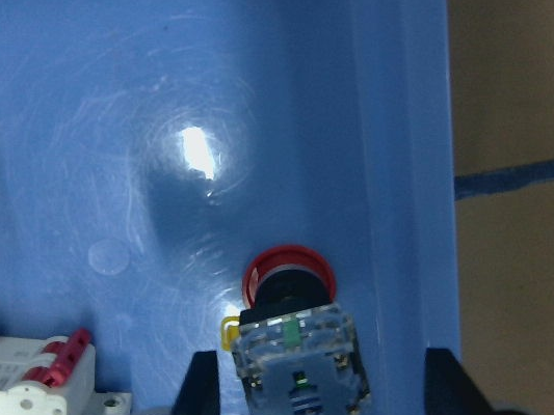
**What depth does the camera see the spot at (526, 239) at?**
About 207 mm

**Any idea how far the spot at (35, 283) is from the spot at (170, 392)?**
About 74 mm

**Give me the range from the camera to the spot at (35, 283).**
About 196 mm

